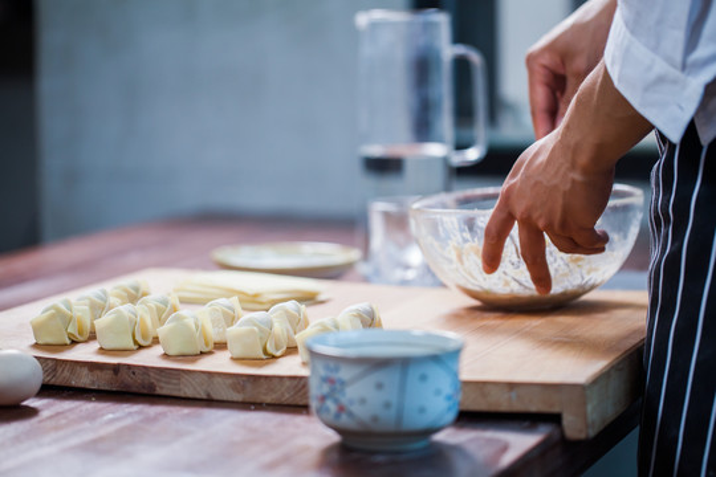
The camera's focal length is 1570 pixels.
How far from the camera would you say the glass mixing bowl @ 513,282 is? (Unit: centimeters) Tell me briefly. Answer: 153cm or so.
Need depth of the white plate from the camera. (Unit: centimeters) Tell me briefly. Answer: Maybe 196cm.
Measure how far the white plate @ 289,259 and the glass mixing bowl @ 513,282 are from each other. (Unit: centimeters) Tell me briefly. Answer: Somewhere around 49cm.
please estimate depth for the point at 11,407
(Unit: centimeters) Tell me briefly. Answer: Looks like 132cm.
Give me the range from the camera to the point at 460,228. (Unit: centimeters) Tell me briefly. Answer: 155cm.
